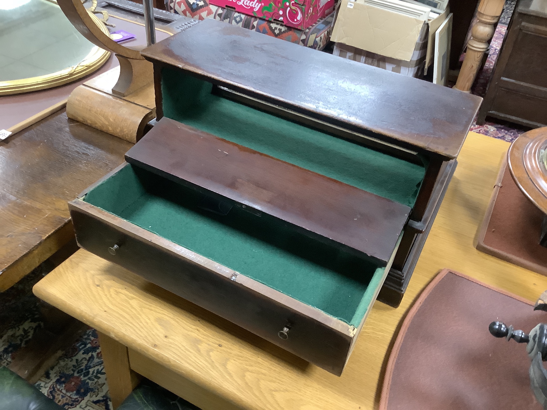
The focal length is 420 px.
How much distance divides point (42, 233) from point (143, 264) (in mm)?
272

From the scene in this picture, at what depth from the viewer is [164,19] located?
1.44 meters

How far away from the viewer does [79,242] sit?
676mm

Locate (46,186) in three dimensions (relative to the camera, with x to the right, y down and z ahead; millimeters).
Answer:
(-475, -39, 873)

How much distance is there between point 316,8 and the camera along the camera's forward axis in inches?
78.8

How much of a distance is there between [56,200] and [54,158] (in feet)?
0.47

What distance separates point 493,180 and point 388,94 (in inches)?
19.7

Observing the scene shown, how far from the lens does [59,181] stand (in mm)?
888

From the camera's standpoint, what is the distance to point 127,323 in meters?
0.69

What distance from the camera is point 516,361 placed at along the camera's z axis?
2.17 ft

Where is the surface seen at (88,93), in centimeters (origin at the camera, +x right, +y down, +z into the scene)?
(-45, -27, 102)

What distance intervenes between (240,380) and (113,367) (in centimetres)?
35

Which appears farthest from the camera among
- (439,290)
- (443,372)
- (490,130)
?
(490,130)

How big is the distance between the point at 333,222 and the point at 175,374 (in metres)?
0.41

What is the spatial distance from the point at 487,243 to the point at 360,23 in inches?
56.4

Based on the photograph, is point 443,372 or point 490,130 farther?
point 490,130

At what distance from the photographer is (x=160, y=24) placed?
4.62 feet

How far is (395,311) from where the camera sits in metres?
0.74

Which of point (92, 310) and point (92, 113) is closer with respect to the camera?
point (92, 310)

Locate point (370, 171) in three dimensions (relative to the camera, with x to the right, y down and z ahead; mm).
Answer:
(181, -63, 782)

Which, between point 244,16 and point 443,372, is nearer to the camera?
point 443,372

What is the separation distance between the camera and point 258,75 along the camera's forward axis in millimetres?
700

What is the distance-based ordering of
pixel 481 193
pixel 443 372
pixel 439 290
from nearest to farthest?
pixel 443 372
pixel 439 290
pixel 481 193
